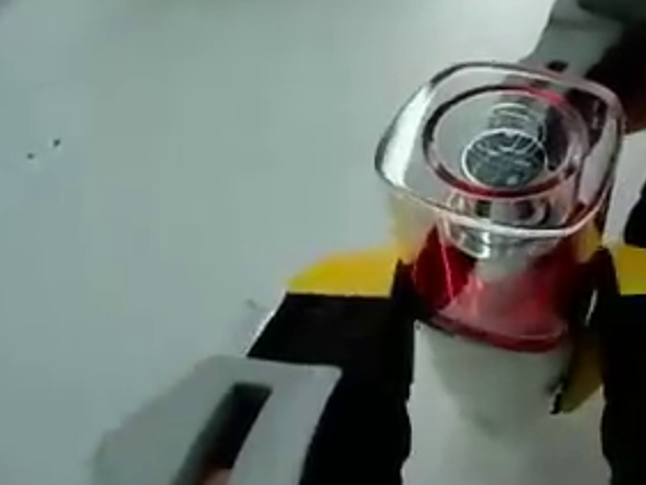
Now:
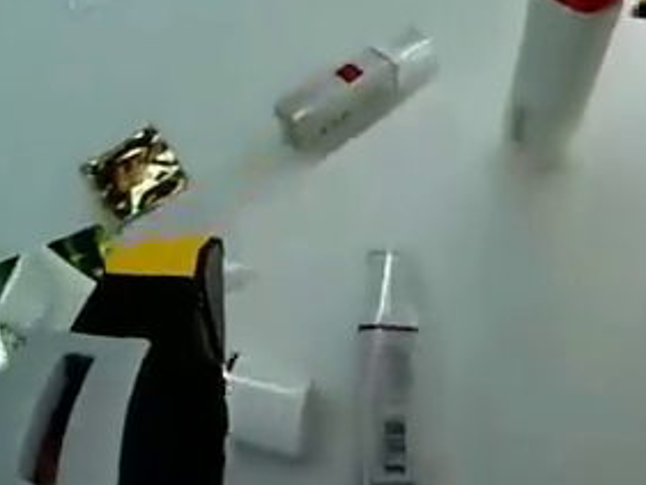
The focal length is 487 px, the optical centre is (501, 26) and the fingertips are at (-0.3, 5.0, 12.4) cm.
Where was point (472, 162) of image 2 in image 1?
[429, 469]
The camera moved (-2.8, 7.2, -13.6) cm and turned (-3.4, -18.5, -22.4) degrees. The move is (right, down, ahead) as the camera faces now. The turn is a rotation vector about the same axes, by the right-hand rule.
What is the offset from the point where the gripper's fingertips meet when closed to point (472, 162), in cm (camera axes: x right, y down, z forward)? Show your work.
Same point in image 1: (429, 469)
Lens distortion: too large to triangulate
Depth ≈ 29.4 cm
Right of the camera ≈ -1.8 cm
Down from the camera ≈ 8.4 cm
Offset = (right, down, depth) - fingertips = (-1.8, 8.4, 29.4) - (-0.3, 5.0, 12.4) = (-1.5, 3.4, 17.0) cm
Would closing now pinch that exact spot? no
